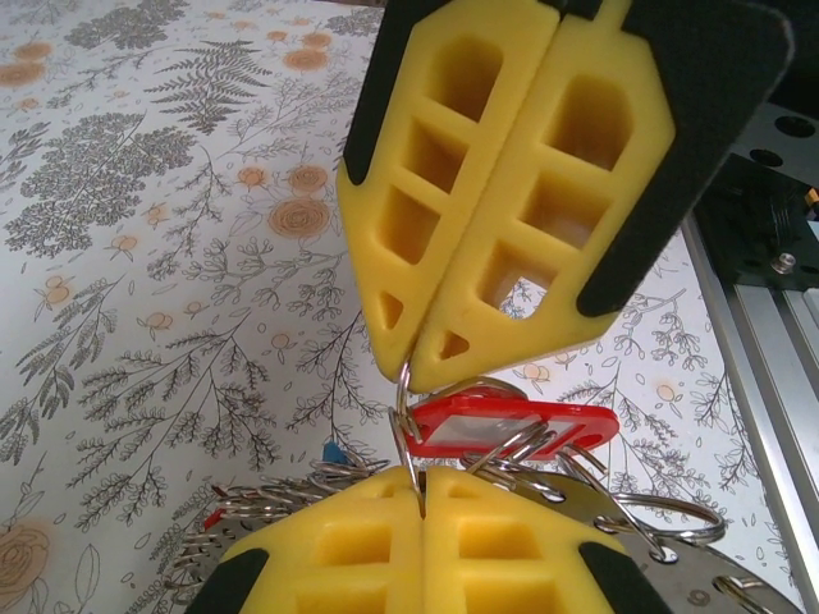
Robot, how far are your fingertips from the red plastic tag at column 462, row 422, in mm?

15 mm.

